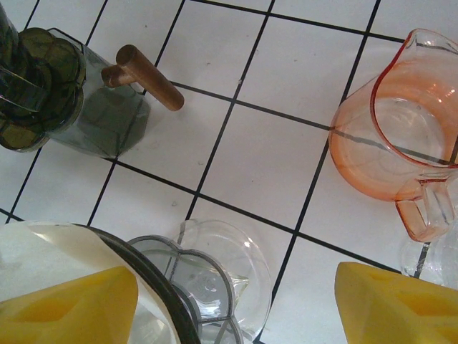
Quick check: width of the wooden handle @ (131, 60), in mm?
19 mm
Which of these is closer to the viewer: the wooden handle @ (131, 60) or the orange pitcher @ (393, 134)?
the wooden handle
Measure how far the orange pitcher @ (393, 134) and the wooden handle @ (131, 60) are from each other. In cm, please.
23 cm
